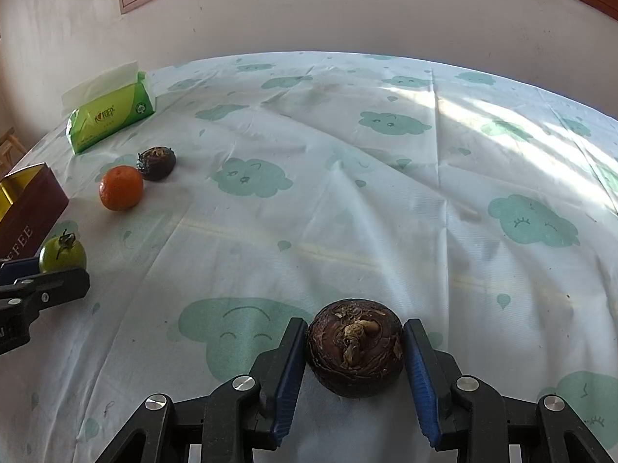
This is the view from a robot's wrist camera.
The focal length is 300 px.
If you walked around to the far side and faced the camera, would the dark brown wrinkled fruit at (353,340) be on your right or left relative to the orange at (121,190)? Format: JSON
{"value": "left"}
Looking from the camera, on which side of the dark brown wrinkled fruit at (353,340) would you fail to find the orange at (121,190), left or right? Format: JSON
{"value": "right"}
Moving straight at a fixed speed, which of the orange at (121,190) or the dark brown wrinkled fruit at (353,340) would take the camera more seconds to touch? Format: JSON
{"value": "the orange"}
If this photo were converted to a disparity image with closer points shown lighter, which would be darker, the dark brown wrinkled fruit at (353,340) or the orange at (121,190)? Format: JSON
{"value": "the orange"}
